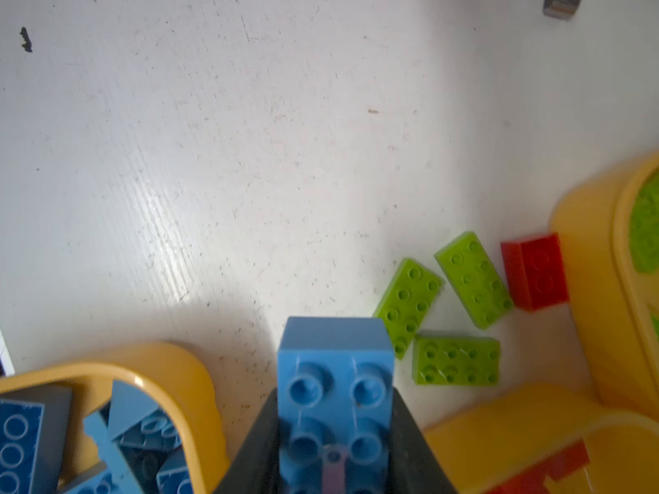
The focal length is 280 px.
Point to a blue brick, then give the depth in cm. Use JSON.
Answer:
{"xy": [335, 363], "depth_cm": 7.3}

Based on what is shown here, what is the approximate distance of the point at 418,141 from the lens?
20.9 centimetres

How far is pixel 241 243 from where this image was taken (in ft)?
0.659

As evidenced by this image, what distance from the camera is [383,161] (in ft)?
0.680

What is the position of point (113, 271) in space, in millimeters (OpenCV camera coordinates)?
(-149, 16, 195)

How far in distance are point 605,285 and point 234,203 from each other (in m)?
0.247

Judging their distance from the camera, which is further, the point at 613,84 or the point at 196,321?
the point at 613,84

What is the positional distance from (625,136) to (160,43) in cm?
36.5

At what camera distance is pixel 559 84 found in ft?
0.712

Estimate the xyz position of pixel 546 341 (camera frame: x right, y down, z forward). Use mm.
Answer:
(174, 70, 221)

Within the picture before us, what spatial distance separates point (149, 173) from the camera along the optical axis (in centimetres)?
19.5

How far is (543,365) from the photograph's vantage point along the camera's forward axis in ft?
0.726

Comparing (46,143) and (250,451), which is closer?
(250,451)

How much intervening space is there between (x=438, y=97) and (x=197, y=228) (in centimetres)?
20.0

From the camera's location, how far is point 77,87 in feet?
0.624

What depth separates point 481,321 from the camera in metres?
0.206

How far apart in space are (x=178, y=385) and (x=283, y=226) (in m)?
0.109

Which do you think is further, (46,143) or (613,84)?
(613,84)
